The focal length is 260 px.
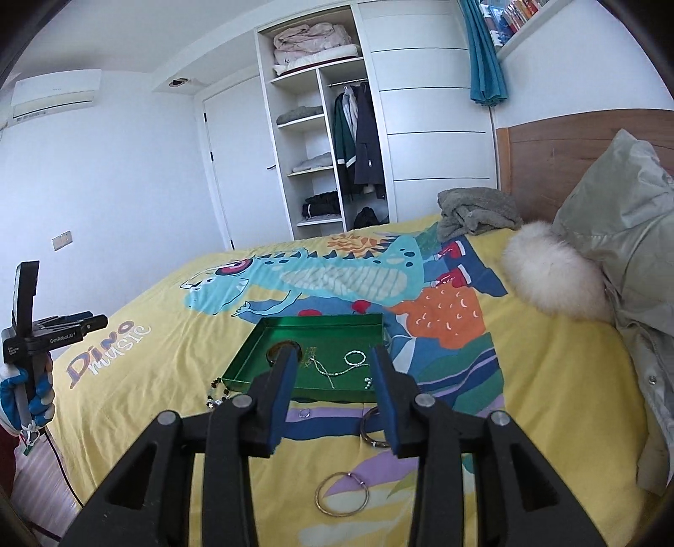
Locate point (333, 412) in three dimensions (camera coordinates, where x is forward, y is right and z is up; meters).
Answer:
(0.384, 0.001, -0.211)

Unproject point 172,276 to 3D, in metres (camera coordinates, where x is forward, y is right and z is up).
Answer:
(1.243, -0.897, 0.038)

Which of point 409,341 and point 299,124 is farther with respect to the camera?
point 299,124

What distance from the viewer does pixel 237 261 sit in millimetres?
1228

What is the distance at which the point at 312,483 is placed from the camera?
0.896 ft

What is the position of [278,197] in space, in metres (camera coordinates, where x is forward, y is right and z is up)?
(2.335, -0.522, 0.815)

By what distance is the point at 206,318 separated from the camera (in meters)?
0.73

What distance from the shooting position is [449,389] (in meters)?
0.36

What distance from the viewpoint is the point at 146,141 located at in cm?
159.5

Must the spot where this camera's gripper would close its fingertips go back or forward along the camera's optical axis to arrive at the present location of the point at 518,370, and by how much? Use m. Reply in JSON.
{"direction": "forward", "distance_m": 0.145}

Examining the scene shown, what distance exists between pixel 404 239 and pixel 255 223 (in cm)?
188.9

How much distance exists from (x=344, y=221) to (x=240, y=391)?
149.7cm

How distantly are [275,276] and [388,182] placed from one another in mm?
1004

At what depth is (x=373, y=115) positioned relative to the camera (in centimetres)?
137.5

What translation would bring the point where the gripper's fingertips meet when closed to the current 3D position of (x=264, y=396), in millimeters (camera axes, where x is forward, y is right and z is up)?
(-51, -24, -1)

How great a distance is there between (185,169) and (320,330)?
244.0 cm

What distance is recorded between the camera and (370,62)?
3.772 feet

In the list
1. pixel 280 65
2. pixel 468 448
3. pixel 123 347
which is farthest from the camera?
pixel 280 65

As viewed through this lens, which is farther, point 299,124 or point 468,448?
point 299,124

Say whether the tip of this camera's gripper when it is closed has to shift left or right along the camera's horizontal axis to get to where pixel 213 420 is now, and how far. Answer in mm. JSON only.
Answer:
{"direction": "left", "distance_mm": 37}

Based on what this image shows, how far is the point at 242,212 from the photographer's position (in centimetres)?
251.5

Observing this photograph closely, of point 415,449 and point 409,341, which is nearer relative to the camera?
point 415,449

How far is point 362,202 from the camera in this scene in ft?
6.24

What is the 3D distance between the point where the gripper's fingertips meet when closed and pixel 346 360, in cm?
37.9

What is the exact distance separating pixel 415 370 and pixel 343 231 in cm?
161.4

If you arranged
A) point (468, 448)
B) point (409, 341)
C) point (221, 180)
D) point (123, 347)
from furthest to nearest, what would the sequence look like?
point (221, 180)
point (123, 347)
point (409, 341)
point (468, 448)

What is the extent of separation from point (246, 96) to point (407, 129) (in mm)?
1674
